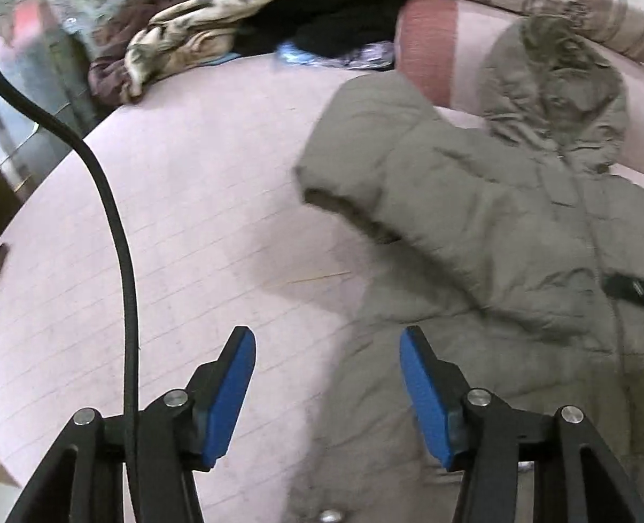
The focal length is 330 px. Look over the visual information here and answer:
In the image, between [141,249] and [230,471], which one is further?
[141,249]

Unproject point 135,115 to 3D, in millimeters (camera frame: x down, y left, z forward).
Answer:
(-267, 349, 495)

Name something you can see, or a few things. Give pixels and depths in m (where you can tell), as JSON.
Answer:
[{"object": "bed", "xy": [202, 190], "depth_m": 0.359}, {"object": "cable", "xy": [117, 233]}]

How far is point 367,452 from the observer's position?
16.4 cm

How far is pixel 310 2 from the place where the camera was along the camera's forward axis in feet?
1.767

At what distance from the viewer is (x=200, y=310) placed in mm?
263

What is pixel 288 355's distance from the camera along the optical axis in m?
0.241

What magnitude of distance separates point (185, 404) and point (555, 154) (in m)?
0.509

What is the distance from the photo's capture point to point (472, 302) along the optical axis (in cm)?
22.9

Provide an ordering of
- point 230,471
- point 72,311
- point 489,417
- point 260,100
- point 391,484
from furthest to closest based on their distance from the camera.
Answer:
1. point 260,100
2. point 72,311
3. point 230,471
4. point 391,484
5. point 489,417

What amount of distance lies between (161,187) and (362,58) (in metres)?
0.449

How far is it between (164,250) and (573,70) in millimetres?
666

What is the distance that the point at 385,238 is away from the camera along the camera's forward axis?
0.272 metres

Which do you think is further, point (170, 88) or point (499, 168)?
point (170, 88)

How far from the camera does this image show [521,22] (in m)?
0.320

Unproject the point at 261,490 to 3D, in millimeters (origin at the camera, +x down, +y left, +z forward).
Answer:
(153, 41, 178)

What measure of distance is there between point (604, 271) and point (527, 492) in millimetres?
249

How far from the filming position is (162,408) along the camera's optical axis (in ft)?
0.232
